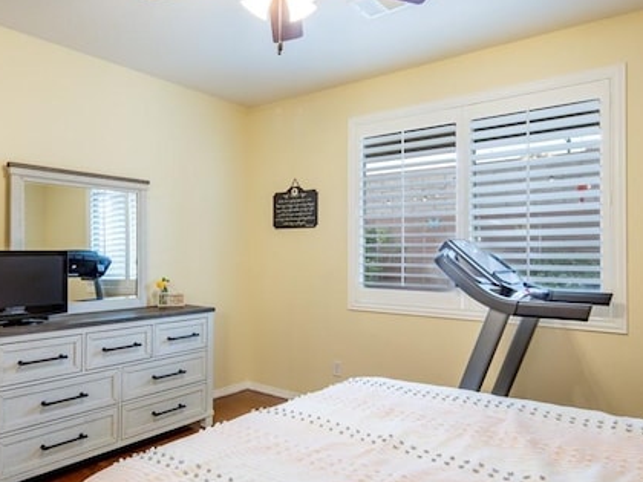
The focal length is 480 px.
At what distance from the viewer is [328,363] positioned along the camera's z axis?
3965 millimetres

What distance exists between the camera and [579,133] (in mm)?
2994

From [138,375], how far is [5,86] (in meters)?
1.94

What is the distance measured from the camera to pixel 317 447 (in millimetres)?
1431

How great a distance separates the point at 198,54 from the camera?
329cm

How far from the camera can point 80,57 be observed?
324cm

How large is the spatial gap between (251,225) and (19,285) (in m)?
2.19

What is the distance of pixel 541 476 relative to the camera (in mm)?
1295

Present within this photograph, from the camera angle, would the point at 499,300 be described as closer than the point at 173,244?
Yes

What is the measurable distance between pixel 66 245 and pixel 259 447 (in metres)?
2.31

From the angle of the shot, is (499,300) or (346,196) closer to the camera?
(499,300)

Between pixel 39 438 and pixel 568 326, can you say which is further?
pixel 568 326

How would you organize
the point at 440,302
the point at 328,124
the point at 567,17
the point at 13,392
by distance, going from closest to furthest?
the point at 13,392 → the point at 567,17 → the point at 440,302 → the point at 328,124

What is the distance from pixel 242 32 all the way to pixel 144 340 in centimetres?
202

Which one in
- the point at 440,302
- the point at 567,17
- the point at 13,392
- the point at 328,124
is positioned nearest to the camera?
the point at 13,392

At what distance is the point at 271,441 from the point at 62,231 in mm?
2318

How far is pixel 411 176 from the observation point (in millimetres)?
3619

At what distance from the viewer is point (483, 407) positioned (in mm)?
1868

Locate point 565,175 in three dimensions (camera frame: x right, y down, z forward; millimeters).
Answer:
(1470, -393, 3017)

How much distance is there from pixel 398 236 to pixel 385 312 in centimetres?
59

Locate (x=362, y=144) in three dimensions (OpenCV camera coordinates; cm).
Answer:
(31, -76, 386)

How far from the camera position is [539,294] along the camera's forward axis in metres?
2.77

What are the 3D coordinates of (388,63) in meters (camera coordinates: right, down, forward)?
(0.47, -1.27, 3.54)
